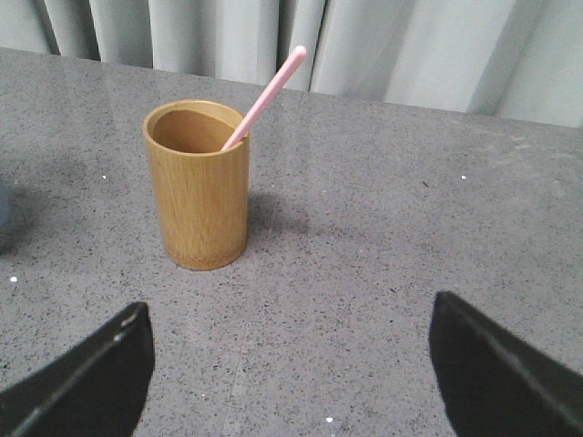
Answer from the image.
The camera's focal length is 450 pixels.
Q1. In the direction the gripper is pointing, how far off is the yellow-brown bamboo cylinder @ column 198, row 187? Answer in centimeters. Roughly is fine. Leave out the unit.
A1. 22

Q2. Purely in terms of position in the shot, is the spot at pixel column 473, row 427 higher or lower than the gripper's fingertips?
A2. Lower.

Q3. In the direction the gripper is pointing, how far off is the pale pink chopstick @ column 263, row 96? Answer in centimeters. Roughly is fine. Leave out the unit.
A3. 21

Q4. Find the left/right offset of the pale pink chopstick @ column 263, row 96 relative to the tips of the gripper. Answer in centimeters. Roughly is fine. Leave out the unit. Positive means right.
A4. -2

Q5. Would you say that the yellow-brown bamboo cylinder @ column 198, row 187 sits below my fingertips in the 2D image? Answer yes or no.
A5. No.

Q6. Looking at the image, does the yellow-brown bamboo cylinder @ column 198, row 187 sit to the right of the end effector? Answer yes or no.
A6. No.

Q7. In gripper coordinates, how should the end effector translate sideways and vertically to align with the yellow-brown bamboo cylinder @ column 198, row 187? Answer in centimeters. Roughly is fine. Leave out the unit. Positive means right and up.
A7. -7, -3

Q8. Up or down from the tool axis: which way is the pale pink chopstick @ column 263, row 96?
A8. up

